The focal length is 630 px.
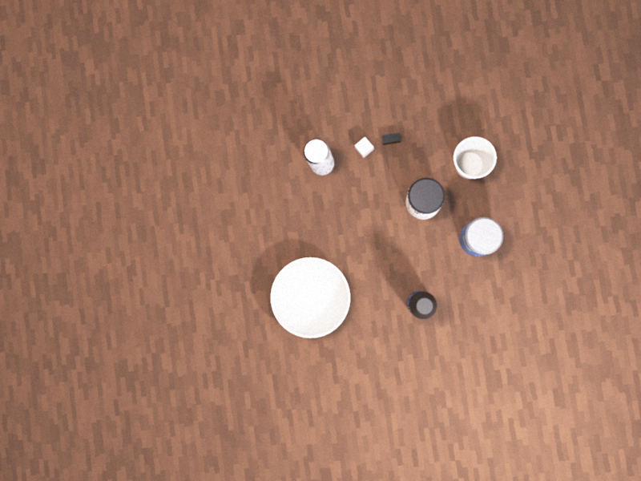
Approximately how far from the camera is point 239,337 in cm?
139.1

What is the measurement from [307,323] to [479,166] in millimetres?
505

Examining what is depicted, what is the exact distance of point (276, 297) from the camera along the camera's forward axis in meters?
1.35

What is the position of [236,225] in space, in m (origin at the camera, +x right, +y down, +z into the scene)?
(-0.188, -0.033, 1.409)

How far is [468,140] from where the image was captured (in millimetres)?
1296

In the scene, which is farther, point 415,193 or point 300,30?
point 300,30

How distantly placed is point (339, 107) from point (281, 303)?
45.2cm

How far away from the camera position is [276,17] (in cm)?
143.3

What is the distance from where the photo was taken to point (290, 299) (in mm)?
1377

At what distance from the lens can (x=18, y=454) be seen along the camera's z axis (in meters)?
1.42

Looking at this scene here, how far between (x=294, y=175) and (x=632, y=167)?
723 mm

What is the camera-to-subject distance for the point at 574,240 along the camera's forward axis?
1335 mm

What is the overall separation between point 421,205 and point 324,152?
0.727ft

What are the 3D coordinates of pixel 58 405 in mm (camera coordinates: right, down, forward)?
(-593, 372, 1421)

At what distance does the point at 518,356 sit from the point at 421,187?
0.42m

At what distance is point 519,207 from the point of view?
135.1 cm

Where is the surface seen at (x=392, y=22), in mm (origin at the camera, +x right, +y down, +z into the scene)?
(160, -486, 1406)

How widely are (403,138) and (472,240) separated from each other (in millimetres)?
289

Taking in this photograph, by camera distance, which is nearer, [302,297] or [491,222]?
[491,222]

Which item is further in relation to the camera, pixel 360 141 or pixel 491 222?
pixel 360 141

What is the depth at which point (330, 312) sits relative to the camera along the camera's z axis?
136.6 centimetres
